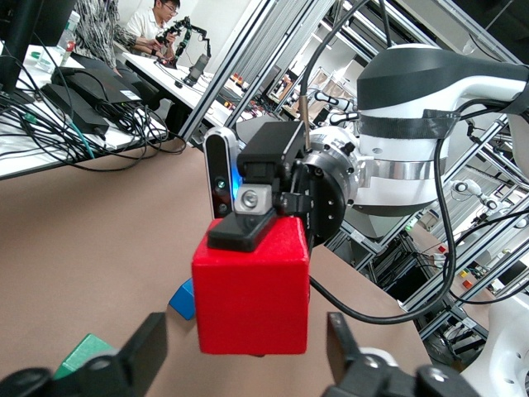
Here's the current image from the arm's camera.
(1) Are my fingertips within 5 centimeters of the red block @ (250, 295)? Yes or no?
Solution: yes
